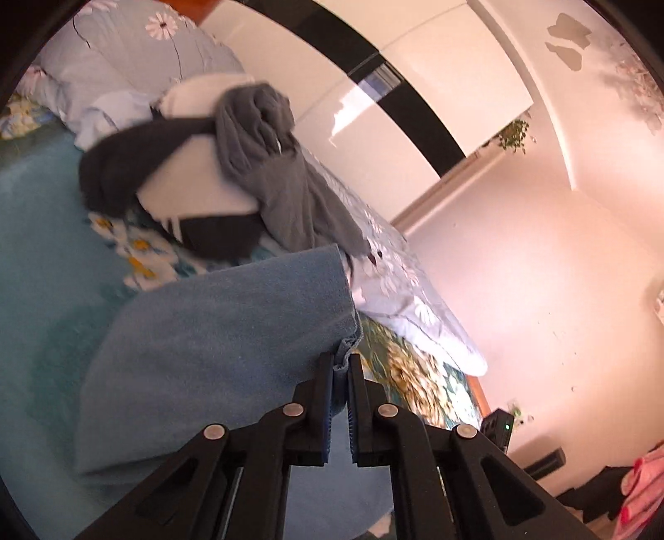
Is the separation between point (222,238) and the camera under 0.1 metres? Reply YES or NO.

NO

Estimate the camera's range to point (186,268). [m] Reply in plain English.

Relative to the camera, point (186,268) sits at a depth of 0.28 metres.

How far off is point (537,177) from point (406,112), in m? Reply in plain English.

A string stretched from point (406,112) to point (537,177) would measure 2.00 metres.

Find the depth of point (537,177). [m] Reply in plain English.

Looking through the camera, point (537,177) is about 2.03 metres away.

